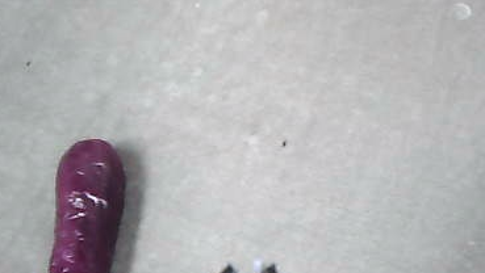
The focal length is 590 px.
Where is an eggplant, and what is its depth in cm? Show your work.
Pixel: (83, 247)
Edge pixels: (48, 264), (109, 271)
Size in the image = √((109 - 48)² + (271 - 264)²) = 61 px
Actual size ≈ 3.6 cm
Distance from the camera = focal length × actual size / size in the image = 590 × 3.6 / 61 = 34.8 cm
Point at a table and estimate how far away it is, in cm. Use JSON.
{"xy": [454, 154], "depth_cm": 40.3}
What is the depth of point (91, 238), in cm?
35.6
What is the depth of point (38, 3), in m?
0.49
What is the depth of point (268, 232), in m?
0.39
